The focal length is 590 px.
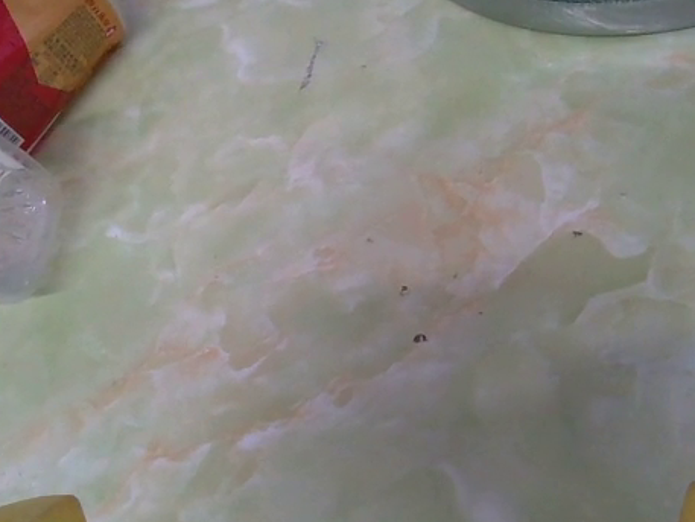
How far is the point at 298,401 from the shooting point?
19.1cm

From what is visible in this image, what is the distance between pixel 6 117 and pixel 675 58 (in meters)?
0.264

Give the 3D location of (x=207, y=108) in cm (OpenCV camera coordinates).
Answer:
(-6.1, -6.6, 26.2)

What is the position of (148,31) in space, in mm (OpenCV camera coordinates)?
(-97, -112, 298)

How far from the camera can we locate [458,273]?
19.6 cm

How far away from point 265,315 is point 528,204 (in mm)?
99

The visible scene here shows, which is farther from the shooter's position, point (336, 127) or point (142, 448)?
point (336, 127)

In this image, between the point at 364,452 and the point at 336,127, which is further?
the point at 336,127

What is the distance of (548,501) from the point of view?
158mm

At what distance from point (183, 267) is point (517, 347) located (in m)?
0.127

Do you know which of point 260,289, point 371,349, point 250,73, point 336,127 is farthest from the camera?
point 250,73

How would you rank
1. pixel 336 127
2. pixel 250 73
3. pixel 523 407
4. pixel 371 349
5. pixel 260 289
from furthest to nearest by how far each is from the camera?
1. pixel 250 73
2. pixel 336 127
3. pixel 260 289
4. pixel 371 349
5. pixel 523 407

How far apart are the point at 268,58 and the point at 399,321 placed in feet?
0.463

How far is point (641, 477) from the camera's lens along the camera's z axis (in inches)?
6.10

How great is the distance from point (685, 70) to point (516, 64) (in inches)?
2.35

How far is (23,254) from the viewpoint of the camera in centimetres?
22.7

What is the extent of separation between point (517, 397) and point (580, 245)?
0.055 meters

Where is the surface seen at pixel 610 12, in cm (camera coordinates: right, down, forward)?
(9.6, -9.0, 21.4)

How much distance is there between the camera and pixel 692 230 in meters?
0.182

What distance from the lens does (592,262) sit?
0.609 ft

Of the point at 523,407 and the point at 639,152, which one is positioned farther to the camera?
the point at 639,152

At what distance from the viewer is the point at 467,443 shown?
171 millimetres

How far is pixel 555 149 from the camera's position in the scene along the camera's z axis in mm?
208
